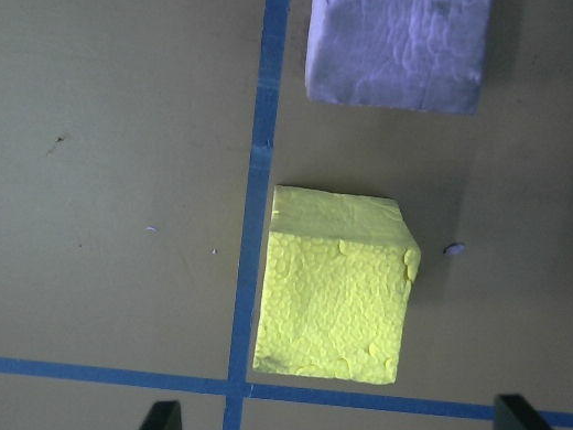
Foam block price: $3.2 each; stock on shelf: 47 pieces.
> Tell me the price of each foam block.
Each foam block costs $3.2.
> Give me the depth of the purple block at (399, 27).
6.4 inches
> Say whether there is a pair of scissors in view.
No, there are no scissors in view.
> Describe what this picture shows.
A yellow block and a purple block with rough, textured surfaces sit on a greyish-brown surface marked with crossing lines of blue tape.
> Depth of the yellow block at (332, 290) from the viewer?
7.5 inches
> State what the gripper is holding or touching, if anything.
The gripper isn't holding anything.
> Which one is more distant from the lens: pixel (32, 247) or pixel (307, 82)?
pixel (32, 247)
